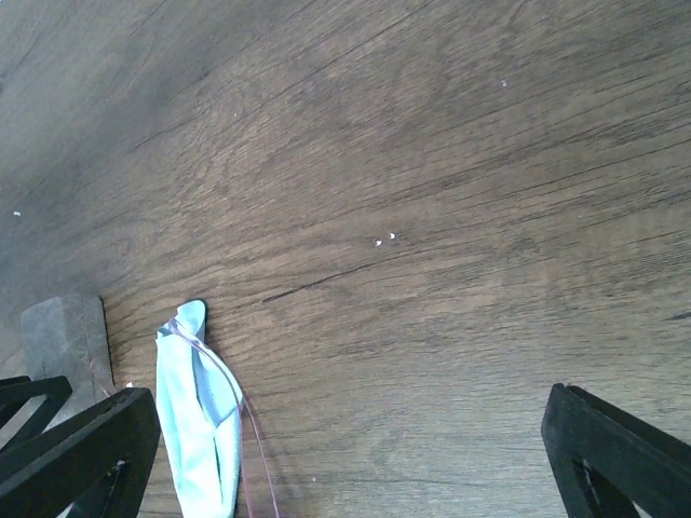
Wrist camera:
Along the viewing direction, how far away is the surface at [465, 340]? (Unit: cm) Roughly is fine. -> 19 centimetres
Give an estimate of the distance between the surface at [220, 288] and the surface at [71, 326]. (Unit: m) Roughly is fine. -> 0.14 metres
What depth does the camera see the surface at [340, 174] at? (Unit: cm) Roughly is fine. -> 22 centimetres
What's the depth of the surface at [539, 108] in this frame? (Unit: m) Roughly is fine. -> 0.17 metres
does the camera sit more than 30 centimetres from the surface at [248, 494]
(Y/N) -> N
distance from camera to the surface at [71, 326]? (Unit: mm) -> 312 millimetres
